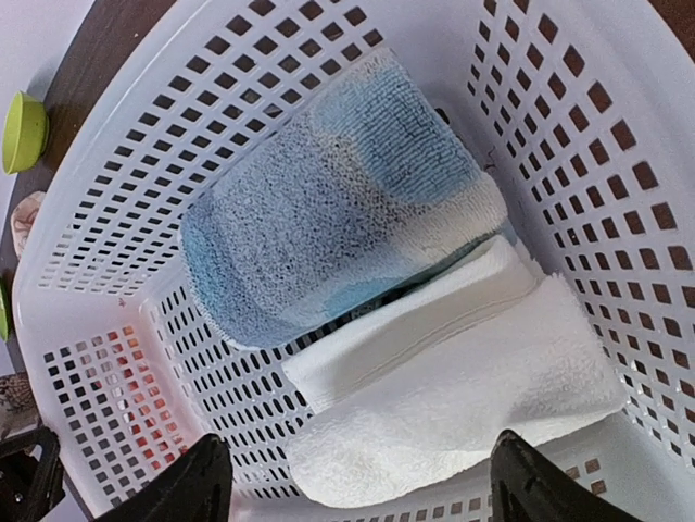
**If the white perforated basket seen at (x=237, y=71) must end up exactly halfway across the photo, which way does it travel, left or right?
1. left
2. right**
2.

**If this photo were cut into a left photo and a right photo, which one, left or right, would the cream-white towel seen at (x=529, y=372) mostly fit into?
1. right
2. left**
1.

